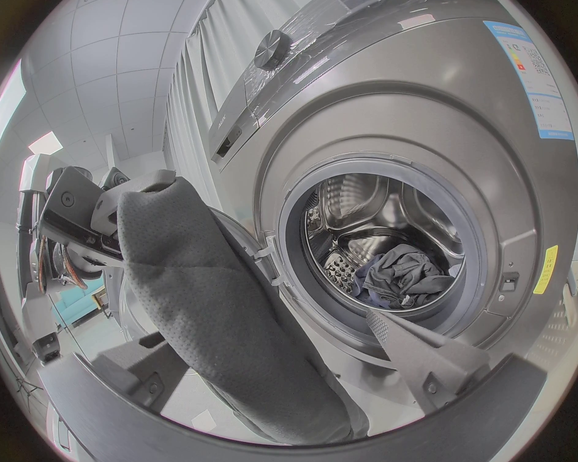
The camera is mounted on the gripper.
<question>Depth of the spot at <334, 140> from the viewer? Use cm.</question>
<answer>16.7 centimetres.</answer>
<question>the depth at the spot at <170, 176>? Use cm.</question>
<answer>7.4 centimetres.</answer>
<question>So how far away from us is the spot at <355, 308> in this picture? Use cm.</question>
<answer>32.5 centimetres.</answer>
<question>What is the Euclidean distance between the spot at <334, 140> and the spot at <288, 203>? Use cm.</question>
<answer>12.0 centimetres.</answer>
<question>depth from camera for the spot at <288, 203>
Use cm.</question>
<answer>25.5 centimetres.</answer>
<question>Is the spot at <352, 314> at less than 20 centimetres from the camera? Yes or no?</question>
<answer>No.</answer>
